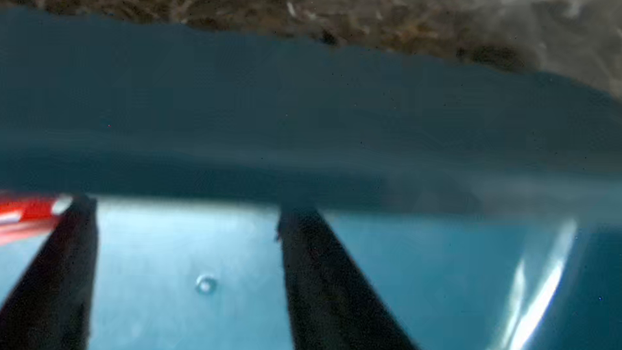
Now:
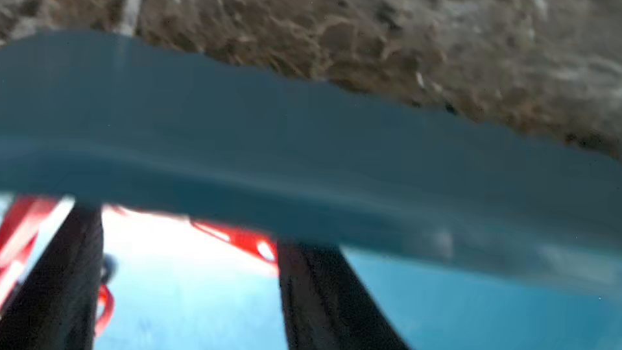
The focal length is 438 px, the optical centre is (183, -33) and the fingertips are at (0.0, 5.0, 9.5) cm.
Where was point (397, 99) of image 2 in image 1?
[268, 32]
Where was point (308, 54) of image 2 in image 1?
out of view
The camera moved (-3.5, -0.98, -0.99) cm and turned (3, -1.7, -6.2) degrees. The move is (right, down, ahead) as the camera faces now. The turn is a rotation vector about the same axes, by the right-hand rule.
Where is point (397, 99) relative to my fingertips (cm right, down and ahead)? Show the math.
Match in image 1: (268, 32)
Lens distortion: small
Without the rotation = (268, 32) rotated by (-3, 1.7, 6.2) degrees = (274, 66)
Disparity in x = 274 - 397 = -123 px
Pixels from centre = 274 - 183 = 91 px
Depth = (focal length * move right - pixels from centre * move ahead) / disparity = (438 * (-3.5) - 91 * (-0.99)) / (-123) = (-1533 - (-90.09)) / (-123) = -1442.91 / (-123) = 11.7 cm
Right of the camera ~ 5.8 cm
Down from the camera ~ 3.3 cm
From the fingertips = (right, down, depth) - fingertips = (5.8, 3.3, 11.7) - (0.0, 5.0, 9.5) = (5.8, -1.7, 2.2) cm
Would the fingertips close on that exact spot? no
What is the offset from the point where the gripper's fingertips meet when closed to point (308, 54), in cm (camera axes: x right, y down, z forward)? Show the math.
Match in image 1: out of view, so can't triangulate
Depth ~ 11.3 cm
Right of the camera = (x - centre x) * depth / focal length = (308 - 183) * 11.3 / 438 = 3.2 cm
Down from the camera = (y - centre y) * depth / focal length = (54 - (-33)) * 11.3 / 438 = 2.2 cm
From the fingertips = (right, down, depth) - fingertips = (3.2, 2.2, 11.3) - (0.0, 5.0, 9.5) = (3.2, -2.8, 1.8) cm
Would the fingertips close on that exact spot? no
